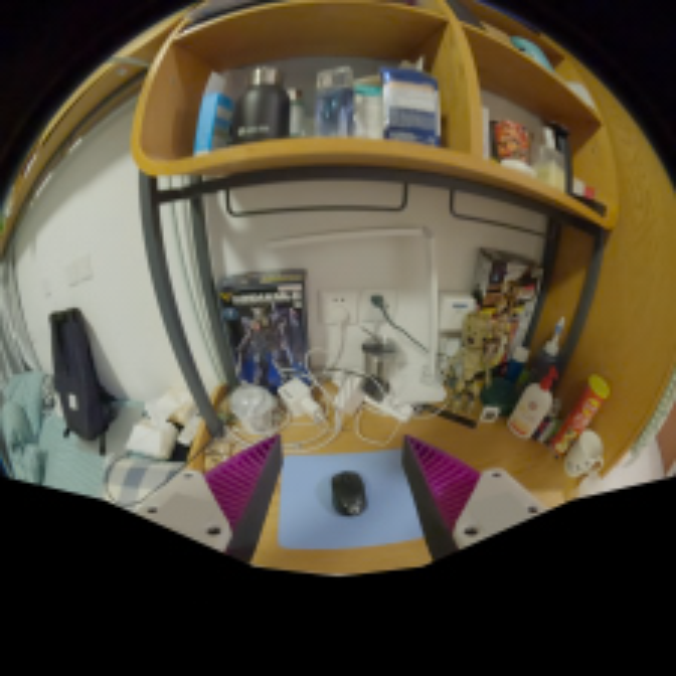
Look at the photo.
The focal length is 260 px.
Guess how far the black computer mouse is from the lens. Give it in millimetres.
399
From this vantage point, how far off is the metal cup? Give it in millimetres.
607
